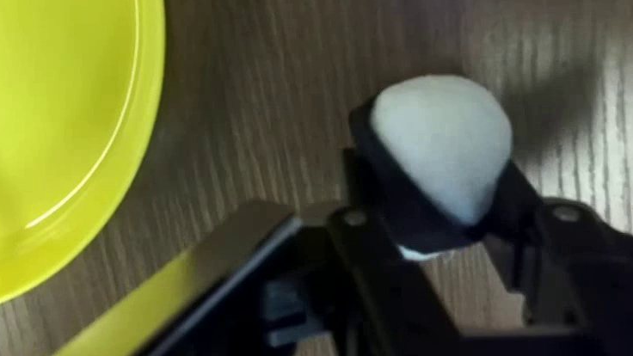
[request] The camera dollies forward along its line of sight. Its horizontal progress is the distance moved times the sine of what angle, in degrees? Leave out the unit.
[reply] 21
